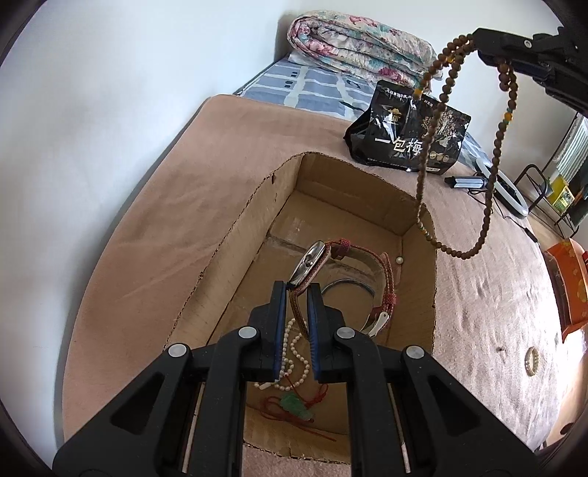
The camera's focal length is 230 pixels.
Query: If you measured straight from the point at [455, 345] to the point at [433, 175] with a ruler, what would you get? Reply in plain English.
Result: The real-world distance between the point at [455, 345] and the point at [433, 175] is approximately 34.0 cm.
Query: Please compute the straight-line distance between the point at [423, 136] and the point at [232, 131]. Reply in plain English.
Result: The point at [232, 131] lies at a distance from the point at [423, 136] of about 33.5 cm.
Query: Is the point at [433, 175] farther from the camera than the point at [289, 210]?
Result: Yep.
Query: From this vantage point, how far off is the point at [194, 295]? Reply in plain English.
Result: The z-distance from the camera to the point at [194, 295] is 13.4 cm.
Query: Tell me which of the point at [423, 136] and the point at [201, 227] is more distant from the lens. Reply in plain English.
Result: Between the point at [423, 136] and the point at [201, 227], the greater distance from the camera belongs to the point at [423, 136].
